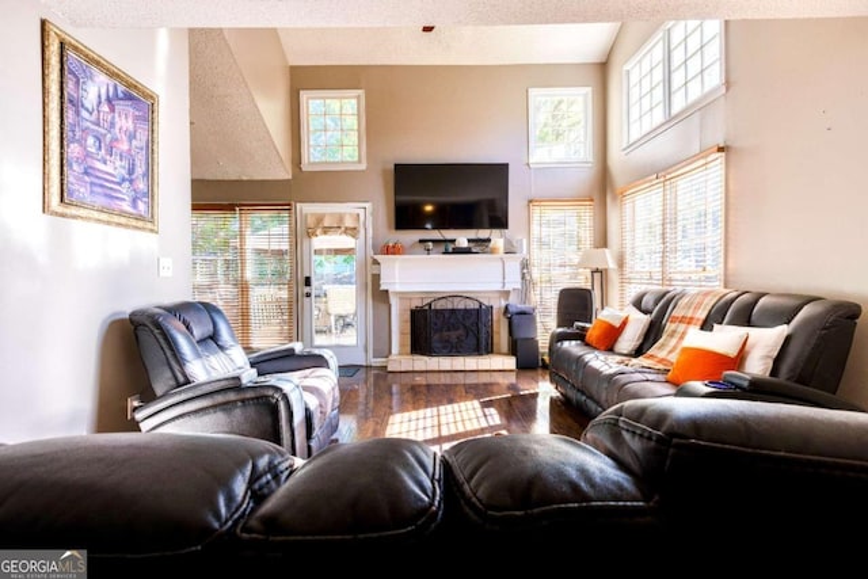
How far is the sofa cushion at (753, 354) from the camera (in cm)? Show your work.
Edge pixels: (712, 328), (789, 328)
Physical size ≈ 41.0 cm
Size in the image = 789 − 712 = 77 px
Focal length ≈ 450 px
Distance from the camera = focal length × physical size ÷ size in the image = 450 × 41.0 ÷ 77 = 239.6 cm
